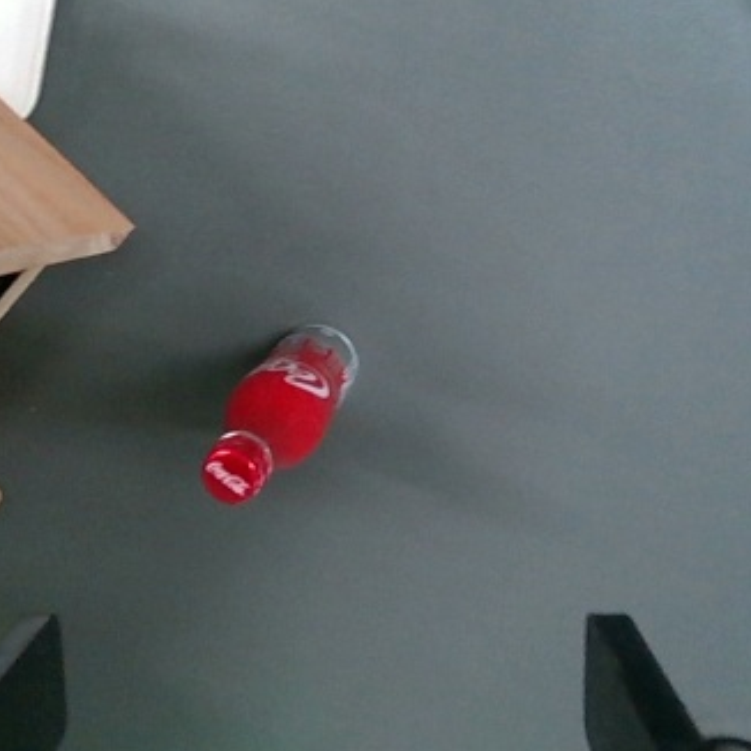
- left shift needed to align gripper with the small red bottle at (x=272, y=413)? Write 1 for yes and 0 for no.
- 1
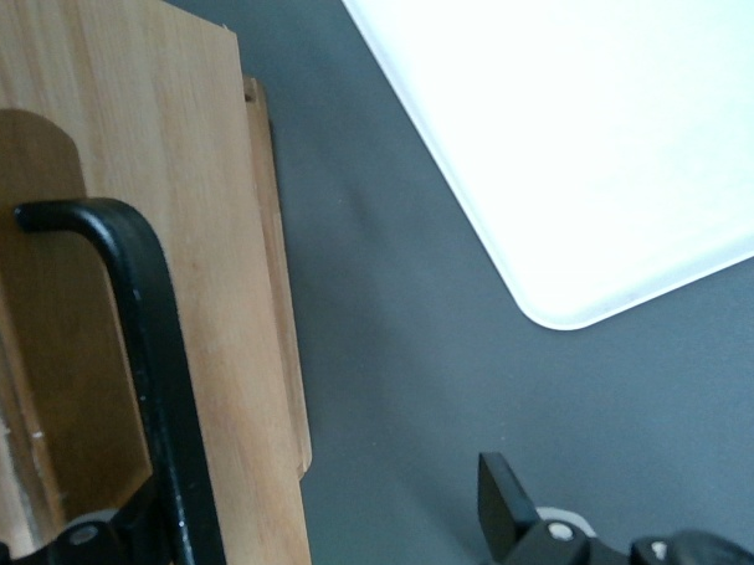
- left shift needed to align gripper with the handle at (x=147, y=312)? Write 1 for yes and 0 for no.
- 1
